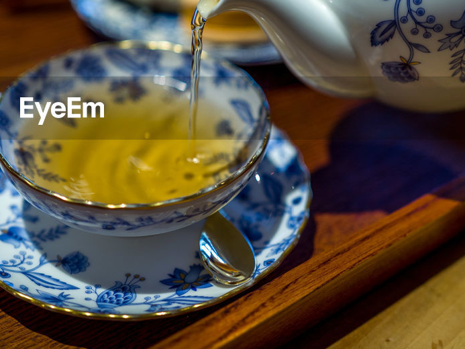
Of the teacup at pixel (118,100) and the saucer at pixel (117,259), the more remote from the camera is the teacup.
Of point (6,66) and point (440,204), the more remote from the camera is point (6,66).
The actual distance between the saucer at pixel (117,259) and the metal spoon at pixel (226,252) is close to 4.0 centimeters.
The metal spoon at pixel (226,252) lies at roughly 32.5 centimeters from the camera.
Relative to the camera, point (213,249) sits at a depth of 32.7 centimeters.
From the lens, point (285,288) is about 30.2 centimeters away.
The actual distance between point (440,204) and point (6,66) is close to 22.7 centimeters.
